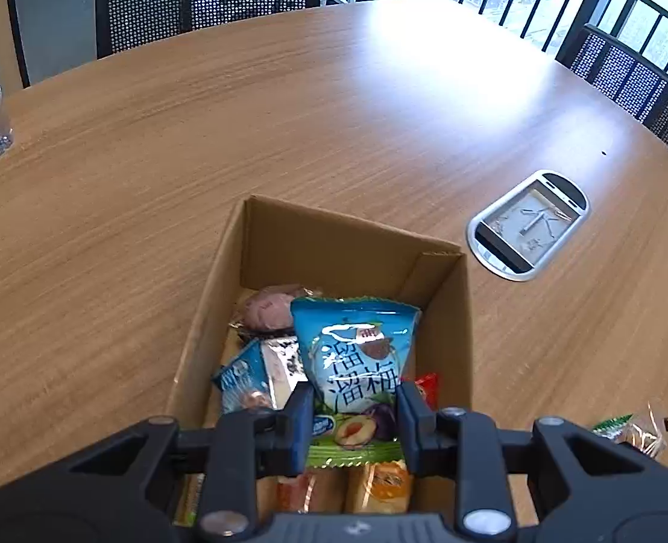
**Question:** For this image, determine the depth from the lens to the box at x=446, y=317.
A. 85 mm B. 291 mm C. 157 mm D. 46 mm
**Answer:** B

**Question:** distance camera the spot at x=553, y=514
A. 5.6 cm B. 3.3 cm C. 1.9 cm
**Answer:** A

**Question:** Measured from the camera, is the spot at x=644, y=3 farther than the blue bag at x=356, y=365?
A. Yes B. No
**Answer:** A

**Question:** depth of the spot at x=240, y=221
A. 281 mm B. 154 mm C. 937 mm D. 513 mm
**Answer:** A

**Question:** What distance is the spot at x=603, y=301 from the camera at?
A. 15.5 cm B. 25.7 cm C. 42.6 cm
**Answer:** C

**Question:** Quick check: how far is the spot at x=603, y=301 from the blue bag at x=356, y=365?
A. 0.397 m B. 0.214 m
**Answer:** A

